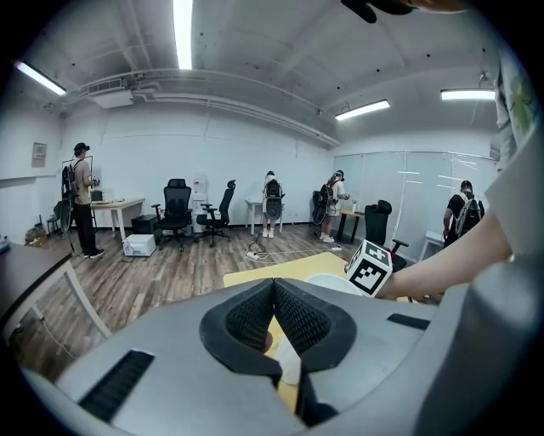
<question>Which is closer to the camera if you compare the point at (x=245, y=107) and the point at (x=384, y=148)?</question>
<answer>The point at (x=245, y=107)</answer>
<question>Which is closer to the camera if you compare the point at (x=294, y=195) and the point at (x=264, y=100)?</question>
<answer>The point at (x=264, y=100)</answer>
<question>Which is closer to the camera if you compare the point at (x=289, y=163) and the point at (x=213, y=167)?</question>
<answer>The point at (x=213, y=167)</answer>
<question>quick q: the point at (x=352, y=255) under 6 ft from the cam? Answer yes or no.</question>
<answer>No</answer>
